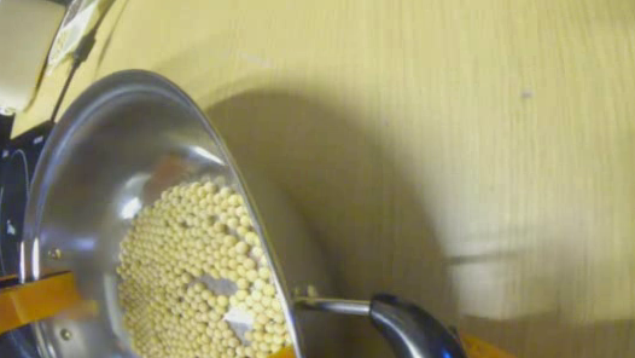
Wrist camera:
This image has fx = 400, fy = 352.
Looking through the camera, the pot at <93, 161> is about 0.222 m away.
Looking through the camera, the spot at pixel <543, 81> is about 0.133 m away.
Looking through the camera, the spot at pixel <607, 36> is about 0.118 m away.
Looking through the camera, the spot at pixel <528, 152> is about 0.134 m away.
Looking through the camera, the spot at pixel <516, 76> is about 0.140 m away.
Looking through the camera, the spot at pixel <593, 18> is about 0.122 m away.
